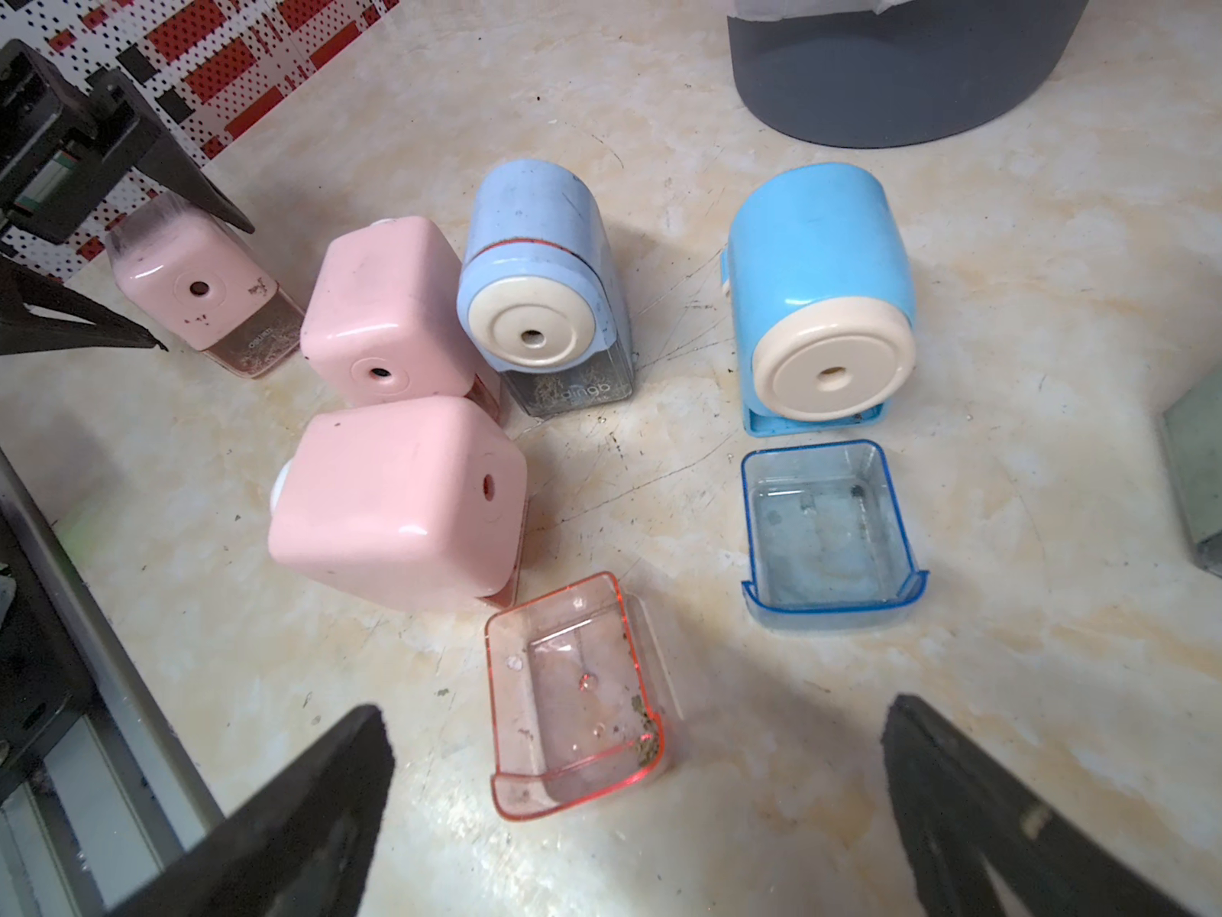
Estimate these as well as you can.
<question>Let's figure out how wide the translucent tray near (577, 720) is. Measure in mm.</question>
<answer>Just about 60 millimetres.</answer>
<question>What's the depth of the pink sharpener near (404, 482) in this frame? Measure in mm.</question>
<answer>158 millimetres.</answer>
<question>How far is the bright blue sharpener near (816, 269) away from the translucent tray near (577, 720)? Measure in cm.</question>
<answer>Around 16.9 centimetres, point to point.</answer>
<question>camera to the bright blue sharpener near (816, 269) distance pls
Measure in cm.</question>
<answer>Close to 15.8 centimetres.</answer>
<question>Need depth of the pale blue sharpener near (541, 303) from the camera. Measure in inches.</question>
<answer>7.3 inches, roughly.</answer>
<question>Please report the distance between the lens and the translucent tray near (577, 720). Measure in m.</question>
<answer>It's roughly 0.192 metres from the lens.</answer>
